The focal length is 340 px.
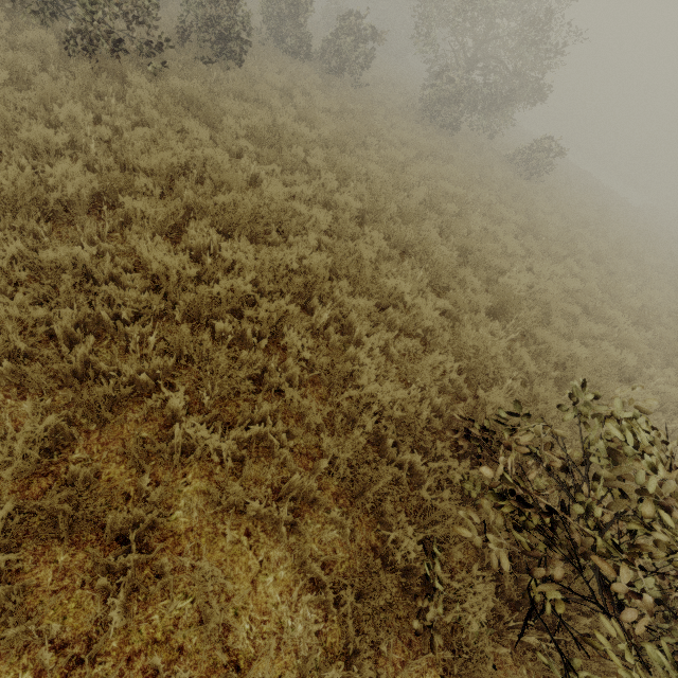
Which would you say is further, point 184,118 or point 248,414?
point 184,118

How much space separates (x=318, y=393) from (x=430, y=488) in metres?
1.70

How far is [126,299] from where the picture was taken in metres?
3.76

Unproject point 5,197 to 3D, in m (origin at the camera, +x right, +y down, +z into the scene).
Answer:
(-4.02, -1.71, 4.09)

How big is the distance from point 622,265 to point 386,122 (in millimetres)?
11387

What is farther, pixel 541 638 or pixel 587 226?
pixel 587 226

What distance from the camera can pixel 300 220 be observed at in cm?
630

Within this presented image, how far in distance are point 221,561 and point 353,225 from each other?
5.94m

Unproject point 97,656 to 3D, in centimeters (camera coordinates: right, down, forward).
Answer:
(-160, 210, 224)

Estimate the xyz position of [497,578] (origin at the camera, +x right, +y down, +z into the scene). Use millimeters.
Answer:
(1608, 2436, 3441)

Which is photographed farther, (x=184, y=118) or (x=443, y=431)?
(x=184, y=118)

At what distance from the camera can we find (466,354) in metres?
5.39

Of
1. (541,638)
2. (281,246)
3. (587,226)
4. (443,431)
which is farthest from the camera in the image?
(587,226)

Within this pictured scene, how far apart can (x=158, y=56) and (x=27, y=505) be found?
481 inches

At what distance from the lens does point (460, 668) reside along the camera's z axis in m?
2.79

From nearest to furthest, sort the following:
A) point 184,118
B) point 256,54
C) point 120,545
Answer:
point 120,545, point 184,118, point 256,54

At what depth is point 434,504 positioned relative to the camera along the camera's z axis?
3.47 metres

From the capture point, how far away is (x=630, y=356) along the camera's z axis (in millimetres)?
7434

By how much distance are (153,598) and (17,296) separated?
108 inches

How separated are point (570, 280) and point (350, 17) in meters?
16.0

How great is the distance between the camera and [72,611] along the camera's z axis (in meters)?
2.33

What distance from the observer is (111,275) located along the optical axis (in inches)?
163

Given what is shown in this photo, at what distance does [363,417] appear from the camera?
397cm
